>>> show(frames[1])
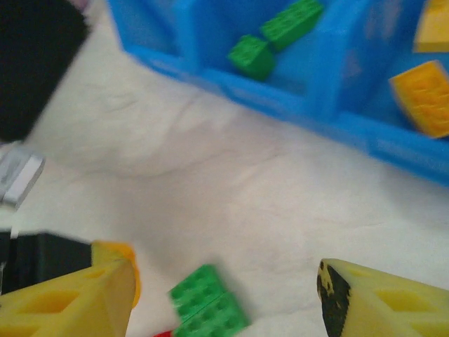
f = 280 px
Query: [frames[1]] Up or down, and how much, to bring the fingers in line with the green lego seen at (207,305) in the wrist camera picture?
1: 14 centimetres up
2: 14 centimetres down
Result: 2
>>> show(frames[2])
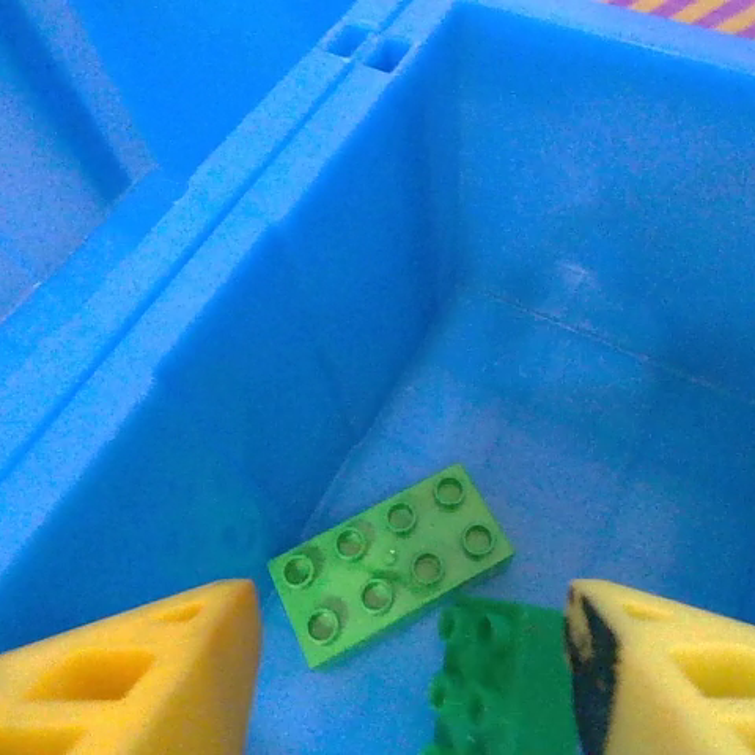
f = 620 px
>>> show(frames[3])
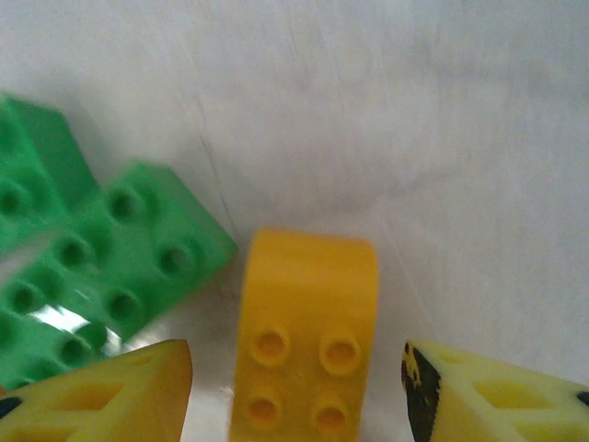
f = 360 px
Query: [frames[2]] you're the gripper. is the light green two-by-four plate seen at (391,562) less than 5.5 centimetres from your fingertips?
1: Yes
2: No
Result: 2
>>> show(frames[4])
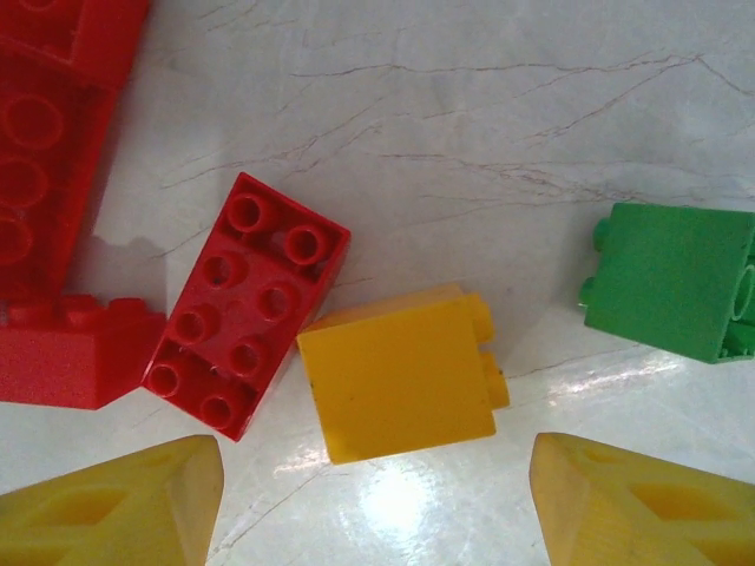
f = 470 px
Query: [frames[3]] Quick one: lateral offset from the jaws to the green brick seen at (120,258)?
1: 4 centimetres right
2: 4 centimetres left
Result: 2
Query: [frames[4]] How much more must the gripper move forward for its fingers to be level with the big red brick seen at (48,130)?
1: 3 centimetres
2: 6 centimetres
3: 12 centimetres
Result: 2
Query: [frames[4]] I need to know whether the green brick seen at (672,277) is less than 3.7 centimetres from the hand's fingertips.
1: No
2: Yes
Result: 1
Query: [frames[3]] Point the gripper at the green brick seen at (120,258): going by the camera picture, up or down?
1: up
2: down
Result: 1
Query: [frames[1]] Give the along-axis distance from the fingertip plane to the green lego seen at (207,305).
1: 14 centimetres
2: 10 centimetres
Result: 2
